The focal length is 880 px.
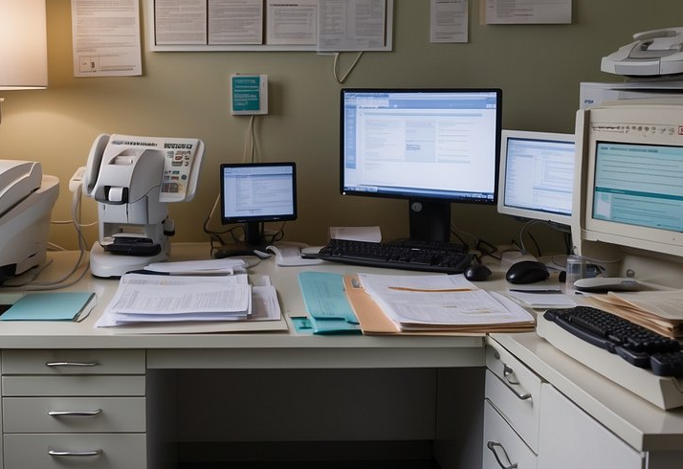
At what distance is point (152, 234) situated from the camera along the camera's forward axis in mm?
2415

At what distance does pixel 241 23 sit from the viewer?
9.01 ft

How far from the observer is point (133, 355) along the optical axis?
1960mm

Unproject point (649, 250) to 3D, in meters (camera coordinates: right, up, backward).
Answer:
(0.73, -0.04, -2.18)

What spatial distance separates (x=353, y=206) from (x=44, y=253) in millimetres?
1004

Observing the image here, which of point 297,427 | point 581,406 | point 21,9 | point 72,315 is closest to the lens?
point 581,406

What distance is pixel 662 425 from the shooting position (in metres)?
1.34

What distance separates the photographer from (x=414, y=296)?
2178mm

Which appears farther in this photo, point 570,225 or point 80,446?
point 570,225

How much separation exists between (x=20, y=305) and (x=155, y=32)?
1062 millimetres

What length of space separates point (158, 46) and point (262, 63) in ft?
1.10

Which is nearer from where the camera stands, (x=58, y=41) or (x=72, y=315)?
(x=72, y=315)

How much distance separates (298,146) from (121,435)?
46.5 inches

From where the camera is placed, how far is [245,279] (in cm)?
227

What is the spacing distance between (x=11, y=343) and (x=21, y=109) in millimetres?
1089

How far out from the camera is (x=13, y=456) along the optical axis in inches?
77.9

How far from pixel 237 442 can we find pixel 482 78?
1407 millimetres

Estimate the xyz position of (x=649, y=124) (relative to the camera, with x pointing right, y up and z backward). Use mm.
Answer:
(708, 255, -2113)

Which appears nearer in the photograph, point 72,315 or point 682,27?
point 72,315

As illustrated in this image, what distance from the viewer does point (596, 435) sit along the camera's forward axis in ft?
4.87

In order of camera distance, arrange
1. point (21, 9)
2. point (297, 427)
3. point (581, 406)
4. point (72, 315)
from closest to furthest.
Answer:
point (581, 406), point (72, 315), point (21, 9), point (297, 427)

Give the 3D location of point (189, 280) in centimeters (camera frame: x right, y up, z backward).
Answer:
(-39, -12, -224)

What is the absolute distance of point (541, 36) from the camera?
2.86 m
